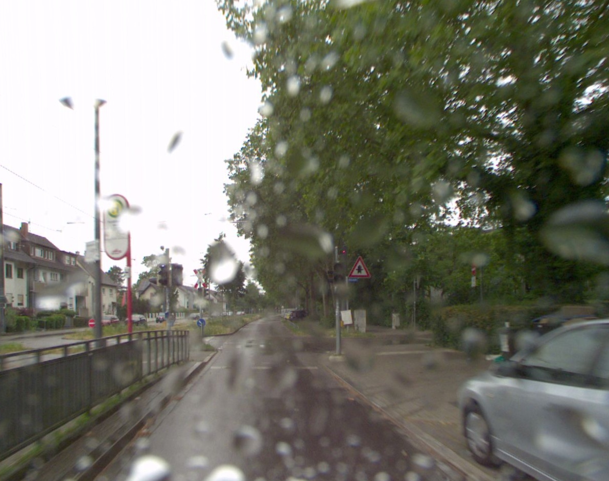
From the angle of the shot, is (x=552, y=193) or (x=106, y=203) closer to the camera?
(x=106, y=203)

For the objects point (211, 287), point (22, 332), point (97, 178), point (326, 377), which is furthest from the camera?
point (22, 332)

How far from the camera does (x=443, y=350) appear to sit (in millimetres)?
17007

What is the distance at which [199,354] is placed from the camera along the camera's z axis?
16.4m

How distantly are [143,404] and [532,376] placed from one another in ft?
17.2

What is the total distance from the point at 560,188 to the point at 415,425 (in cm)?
923

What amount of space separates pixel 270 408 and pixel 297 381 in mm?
2927

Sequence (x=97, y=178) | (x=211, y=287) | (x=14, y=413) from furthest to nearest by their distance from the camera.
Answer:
(x=211, y=287)
(x=97, y=178)
(x=14, y=413)

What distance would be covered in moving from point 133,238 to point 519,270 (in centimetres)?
1091

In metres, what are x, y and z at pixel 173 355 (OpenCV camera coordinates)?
(-3.36, 2.88, 12.07)

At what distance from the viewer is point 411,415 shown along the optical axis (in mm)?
6936

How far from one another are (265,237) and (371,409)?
114ft

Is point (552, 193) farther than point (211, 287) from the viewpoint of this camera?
No

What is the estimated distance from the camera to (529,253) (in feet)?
47.3

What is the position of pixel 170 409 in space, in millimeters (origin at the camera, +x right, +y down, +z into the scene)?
(-2057, 2530, 7115)

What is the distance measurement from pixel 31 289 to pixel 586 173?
51.1 metres

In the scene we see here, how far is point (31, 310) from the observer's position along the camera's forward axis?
43.9m

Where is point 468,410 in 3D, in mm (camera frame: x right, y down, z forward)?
(1655, 1725, 5118)

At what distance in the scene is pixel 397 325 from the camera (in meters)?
33.8

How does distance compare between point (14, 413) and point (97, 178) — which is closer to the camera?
point (14, 413)

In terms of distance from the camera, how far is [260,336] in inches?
1145

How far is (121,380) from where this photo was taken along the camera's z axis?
724cm

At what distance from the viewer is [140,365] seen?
849 cm
